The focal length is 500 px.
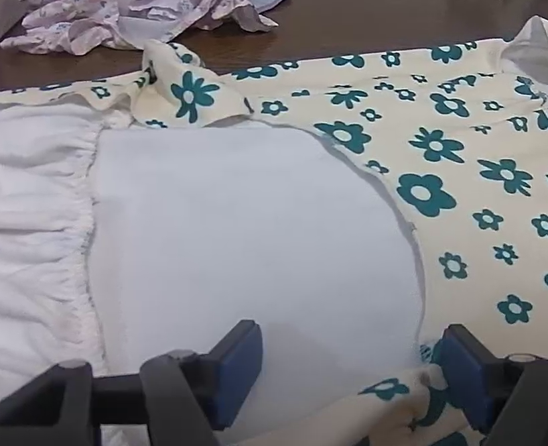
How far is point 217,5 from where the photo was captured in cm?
40.4

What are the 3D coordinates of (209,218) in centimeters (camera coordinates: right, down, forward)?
(-2.9, -0.2, 22.2)

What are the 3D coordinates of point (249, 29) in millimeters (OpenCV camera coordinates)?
(-25, -166, 410)

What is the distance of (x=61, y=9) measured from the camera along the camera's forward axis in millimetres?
399

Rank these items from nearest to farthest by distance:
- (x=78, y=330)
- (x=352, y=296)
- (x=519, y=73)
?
(x=78, y=330), (x=352, y=296), (x=519, y=73)

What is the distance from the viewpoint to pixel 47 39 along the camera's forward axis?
380mm

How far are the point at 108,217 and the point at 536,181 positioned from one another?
223 millimetres

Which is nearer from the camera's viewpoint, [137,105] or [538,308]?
[538,308]

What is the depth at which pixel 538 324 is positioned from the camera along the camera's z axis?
17.1 centimetres

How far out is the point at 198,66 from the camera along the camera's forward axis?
0.970ft

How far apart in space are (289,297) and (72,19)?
1.197 ft

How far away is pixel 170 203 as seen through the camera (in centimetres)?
22.8

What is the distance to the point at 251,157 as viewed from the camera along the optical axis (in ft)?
0.831

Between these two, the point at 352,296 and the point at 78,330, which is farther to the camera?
the point at 352,296

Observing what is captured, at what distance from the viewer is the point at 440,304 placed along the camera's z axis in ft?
0.599

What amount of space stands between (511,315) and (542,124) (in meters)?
0.172

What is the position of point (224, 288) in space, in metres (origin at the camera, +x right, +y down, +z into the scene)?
(-0.020, 0.025, 0.192)

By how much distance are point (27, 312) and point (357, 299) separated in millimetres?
126

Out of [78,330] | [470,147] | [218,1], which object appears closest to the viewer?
[78,330]

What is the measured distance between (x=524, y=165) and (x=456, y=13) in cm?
32.6

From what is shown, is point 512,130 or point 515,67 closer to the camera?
point 512,130

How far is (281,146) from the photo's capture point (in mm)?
262

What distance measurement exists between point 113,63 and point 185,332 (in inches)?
10.47
